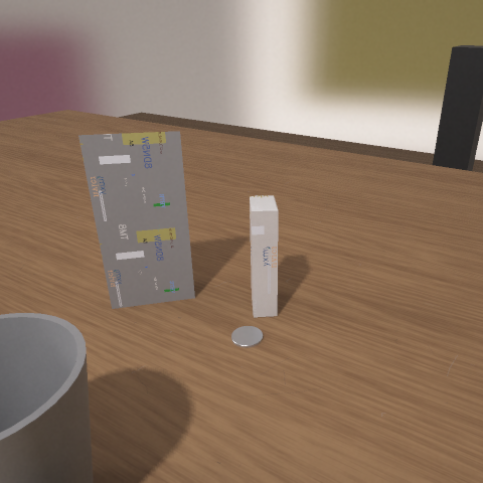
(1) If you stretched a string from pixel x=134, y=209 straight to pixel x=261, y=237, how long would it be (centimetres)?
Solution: 9.0
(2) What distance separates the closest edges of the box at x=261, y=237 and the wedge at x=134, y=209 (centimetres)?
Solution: 4.4
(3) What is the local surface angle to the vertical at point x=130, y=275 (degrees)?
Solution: 0
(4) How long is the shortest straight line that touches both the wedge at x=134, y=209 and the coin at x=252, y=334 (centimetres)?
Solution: 5.5
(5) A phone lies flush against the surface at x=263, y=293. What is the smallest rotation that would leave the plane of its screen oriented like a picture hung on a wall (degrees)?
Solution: 0
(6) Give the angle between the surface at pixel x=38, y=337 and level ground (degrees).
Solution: 82
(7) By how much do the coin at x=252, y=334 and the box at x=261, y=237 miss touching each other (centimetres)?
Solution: 1.2
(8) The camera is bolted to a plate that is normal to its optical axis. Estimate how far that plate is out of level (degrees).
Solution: 64
